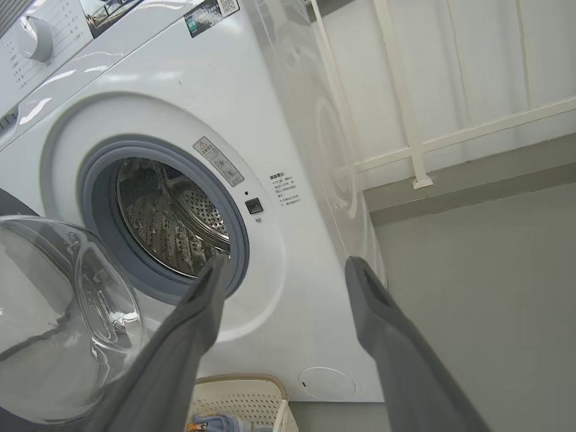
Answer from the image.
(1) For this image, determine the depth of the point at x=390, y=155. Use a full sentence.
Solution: From the look of it, the point at x=390, y=155 is 115.5 centimetres from the camera.
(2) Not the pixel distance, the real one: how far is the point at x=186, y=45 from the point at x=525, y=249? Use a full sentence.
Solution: The distance from the point at x=186, y=45 to the point at x=525, y=249 is 90.2 centimetres.
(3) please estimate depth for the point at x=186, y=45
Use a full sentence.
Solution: Along the camera's viewing axis, the point at x=186, y=45 is 33.6 centimetres out.
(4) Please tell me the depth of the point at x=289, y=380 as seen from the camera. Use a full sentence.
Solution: The camera sees the point at x=289, y=380 at a depth of 57.8 centimetres.
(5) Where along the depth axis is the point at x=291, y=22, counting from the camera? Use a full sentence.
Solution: Seen from the camera, the point at x=291, y=22 lies at a depth of 44.8 centimetres.
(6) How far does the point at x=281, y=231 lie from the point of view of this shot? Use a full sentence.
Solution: From the look of it, the point at x=281, y=231 is 42.1 centimetres from the camera.
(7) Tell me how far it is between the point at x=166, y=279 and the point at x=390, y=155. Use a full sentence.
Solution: The estimated distance from the point at x=390, y=155 to the point at x=166, y=279 is 92.4 centimetres.
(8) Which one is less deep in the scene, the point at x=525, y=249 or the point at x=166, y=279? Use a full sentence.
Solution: Of the point at x=525, y=249 and the point at x=166, y=279, the camera is closer to the point at x=166, y=279.
